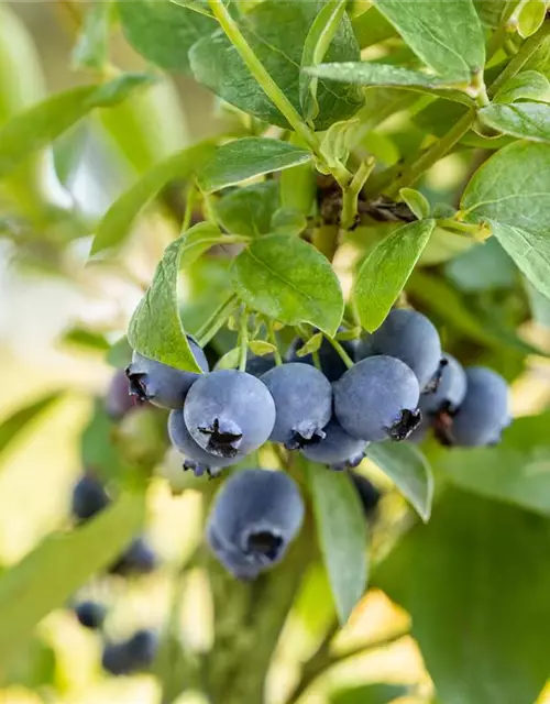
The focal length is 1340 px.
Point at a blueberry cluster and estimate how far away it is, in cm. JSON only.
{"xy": [315, 421], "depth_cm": 19.3}
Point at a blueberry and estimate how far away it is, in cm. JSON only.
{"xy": [254, 520], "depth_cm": 23.3}
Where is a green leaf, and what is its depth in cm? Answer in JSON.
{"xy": [340, 536], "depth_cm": 24.8}
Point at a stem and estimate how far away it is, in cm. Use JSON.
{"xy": [216, 320], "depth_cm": 20.5}
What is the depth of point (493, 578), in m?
0.298
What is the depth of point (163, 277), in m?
0.183
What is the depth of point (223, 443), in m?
0.188
